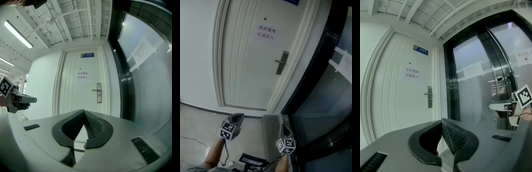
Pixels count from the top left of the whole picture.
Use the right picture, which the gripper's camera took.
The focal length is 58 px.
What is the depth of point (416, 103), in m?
0.735
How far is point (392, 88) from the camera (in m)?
0.560
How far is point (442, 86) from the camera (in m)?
1.081
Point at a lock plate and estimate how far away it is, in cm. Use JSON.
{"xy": [429, 96], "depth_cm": 88.1}
